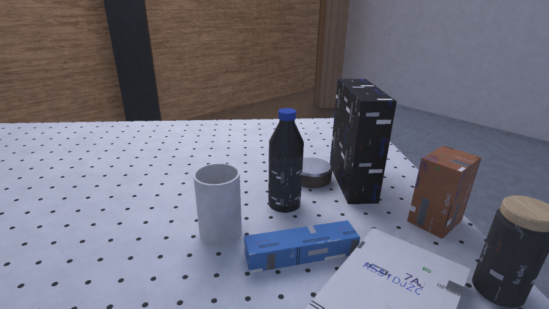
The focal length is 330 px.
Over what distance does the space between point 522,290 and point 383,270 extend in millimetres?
165

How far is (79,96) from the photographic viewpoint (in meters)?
2.409

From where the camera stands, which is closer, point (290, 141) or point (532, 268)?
point (532, 268)

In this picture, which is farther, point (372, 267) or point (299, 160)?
point (299, 160)

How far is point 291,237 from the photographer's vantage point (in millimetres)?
502

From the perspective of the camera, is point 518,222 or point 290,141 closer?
point 518,222

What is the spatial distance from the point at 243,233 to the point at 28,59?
7.603 feet

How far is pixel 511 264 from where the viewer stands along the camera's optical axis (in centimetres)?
40.5

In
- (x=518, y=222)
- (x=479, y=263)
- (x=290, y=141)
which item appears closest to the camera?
(x=518, y=222)

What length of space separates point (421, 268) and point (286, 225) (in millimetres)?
223

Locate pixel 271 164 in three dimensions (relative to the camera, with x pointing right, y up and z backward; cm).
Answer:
(-0.6, -1.7, -59.1)

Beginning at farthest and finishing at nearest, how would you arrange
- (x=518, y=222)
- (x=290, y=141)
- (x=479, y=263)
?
(x=290, y=141), (x=479, y=263), (x=518, y=222)

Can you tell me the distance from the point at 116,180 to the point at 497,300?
70.2 centimetres

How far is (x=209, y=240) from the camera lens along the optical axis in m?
0.529

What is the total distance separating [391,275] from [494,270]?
12.6 centimetres

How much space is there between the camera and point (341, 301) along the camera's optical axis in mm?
407

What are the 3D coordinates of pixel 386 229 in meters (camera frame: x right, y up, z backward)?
(0.194, -0.130, -0.578)

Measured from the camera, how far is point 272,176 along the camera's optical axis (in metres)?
0.599

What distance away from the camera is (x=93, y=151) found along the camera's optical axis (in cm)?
84.7

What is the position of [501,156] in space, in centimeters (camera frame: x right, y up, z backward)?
(165.5, -1.6, -243.4)

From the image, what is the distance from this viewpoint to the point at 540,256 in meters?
0.392

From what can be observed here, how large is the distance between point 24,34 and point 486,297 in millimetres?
2644

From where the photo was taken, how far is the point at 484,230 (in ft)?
5.444
